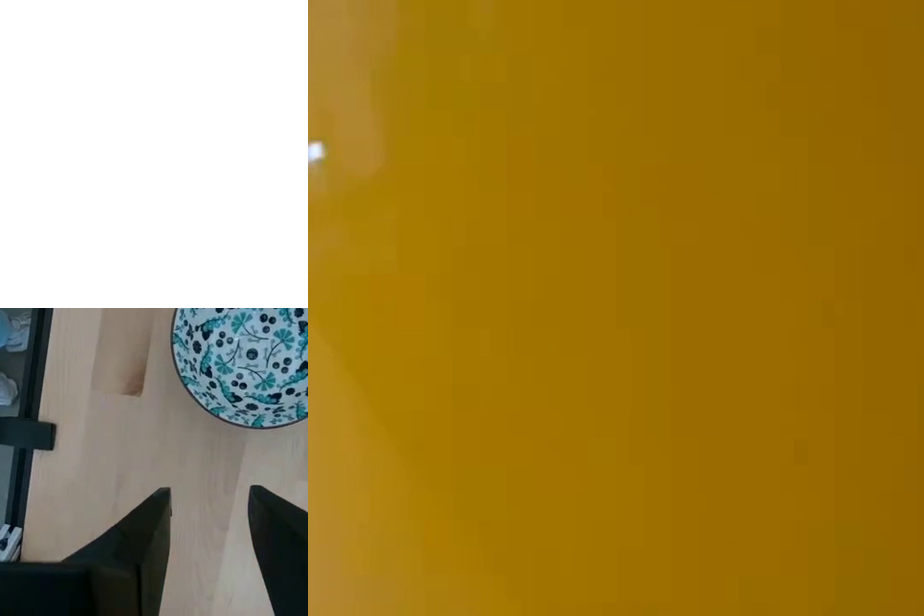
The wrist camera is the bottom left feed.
<question>how far is the speckled bowl at (267, 344) away from the gripper tips
Use cm. Tell me briefly.</question>
<answer>Around 17.6 cm to the speckled bowl at (267, 344).</answer>
